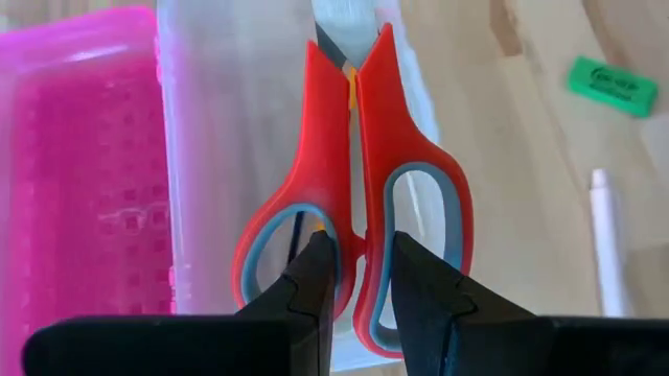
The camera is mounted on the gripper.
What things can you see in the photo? Scissors, a pink basket, a clear container, a green eraser, a white pen-like stick and black gripper fingers
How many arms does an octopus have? An octopus has eight arms.
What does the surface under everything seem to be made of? Light-coloured wood
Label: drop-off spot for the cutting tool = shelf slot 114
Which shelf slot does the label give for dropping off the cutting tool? The label gives shelf slot 114.
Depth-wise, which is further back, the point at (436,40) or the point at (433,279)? The point at (436,40).
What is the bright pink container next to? It is next to a clear, see-through container.
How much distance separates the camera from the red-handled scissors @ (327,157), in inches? Approximately 3.4 inches.
